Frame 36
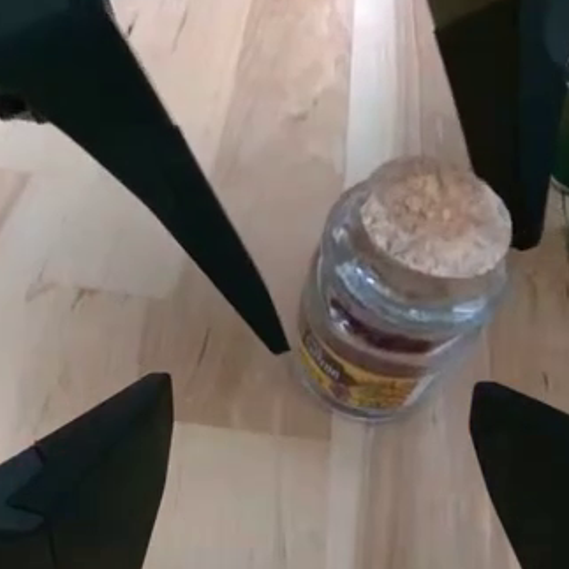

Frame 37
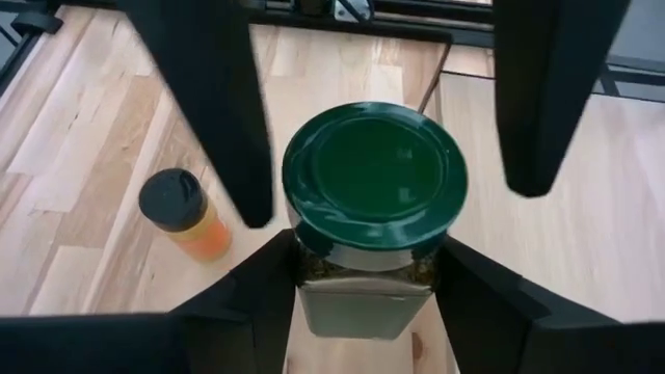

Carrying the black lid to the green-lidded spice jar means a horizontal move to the right in the frame.
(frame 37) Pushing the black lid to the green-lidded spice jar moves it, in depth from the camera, closer
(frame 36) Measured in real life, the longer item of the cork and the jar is the jar.
